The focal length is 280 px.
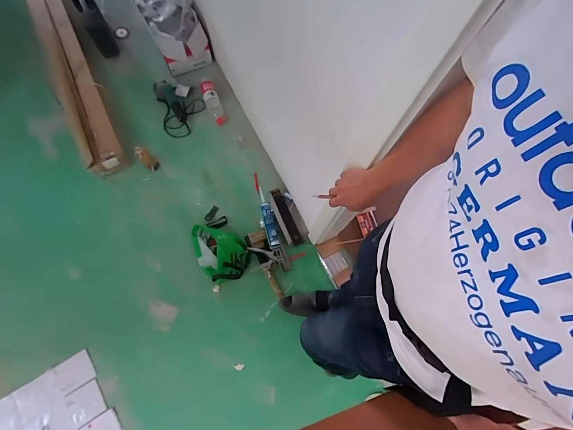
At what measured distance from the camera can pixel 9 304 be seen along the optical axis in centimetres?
137.6

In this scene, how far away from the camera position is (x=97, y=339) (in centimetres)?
140.0

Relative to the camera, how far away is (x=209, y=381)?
1272 millimetres

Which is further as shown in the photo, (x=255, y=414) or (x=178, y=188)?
(x=178, y=188)

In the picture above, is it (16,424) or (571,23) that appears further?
(16,424)

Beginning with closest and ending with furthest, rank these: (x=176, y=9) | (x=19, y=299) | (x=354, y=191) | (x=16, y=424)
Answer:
(x=354, y=191) < (x=16, y=424) < (x=19, y=299) < (x=176, y=9)

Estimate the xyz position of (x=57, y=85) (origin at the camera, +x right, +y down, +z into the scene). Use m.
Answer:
(-1.303, -0.739, 1.612)

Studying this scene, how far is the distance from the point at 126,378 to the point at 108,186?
990mm

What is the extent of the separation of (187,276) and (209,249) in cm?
22.2

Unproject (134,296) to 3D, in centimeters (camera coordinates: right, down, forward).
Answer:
(-80.4, 43.2, 148.6)

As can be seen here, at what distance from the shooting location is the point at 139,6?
1624 millimetres

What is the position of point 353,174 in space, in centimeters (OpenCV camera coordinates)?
(16.2, -9.6, 68.2)

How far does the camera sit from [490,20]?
1.016 ft

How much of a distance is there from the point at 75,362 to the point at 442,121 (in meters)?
1.71

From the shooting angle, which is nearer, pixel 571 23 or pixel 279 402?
pixel 571 23

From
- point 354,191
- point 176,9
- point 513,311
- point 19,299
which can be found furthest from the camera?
point 176,9

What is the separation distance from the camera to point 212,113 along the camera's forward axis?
69.15 inches

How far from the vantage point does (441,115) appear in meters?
0.43

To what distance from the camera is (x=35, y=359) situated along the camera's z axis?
132.4 cm

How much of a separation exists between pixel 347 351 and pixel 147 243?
1307 mm

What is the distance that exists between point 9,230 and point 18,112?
630mm

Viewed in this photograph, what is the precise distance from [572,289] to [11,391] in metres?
1.93

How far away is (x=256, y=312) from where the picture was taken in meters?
1.39
